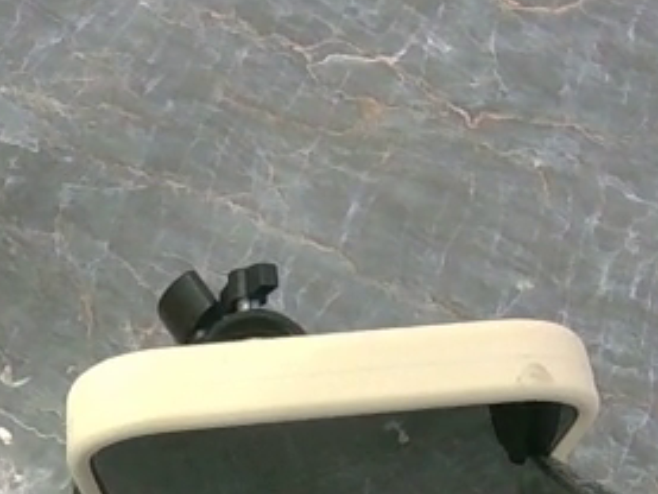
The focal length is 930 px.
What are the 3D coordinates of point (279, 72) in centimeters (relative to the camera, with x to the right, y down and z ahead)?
(-2.4, -7.9, 43.9)

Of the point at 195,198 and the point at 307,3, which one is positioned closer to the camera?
the point at 195,198

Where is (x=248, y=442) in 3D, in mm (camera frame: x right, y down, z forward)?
(-13, 32, 148)

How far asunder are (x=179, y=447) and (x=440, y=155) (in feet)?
0.978

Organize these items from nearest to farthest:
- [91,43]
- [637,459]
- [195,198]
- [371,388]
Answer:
1. [371,388]
2. [637,459]
3. [195,198]
4. [91,43]

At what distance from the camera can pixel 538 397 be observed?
14.4 cm

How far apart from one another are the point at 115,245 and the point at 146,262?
0.62 inches

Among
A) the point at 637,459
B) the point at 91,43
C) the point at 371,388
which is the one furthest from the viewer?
the point at 91,43

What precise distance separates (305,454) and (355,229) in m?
0.260

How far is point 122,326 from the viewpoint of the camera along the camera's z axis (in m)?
0.386

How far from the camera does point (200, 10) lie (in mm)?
450

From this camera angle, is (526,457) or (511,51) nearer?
(526,457)

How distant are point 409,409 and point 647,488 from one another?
0.267 m

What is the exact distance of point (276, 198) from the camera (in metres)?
0.414

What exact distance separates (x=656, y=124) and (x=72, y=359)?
0.281m

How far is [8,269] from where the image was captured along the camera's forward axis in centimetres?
39.4

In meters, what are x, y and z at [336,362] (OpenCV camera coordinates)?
(0.001, 0.018, 0.143)

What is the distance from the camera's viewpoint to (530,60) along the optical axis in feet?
1.475

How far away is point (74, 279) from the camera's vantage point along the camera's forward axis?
1.291 ft

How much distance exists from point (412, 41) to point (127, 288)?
177 mm

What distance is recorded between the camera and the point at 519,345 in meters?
0.145

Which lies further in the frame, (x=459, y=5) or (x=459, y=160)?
(x=459, y=5)

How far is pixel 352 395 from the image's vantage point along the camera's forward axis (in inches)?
5.53
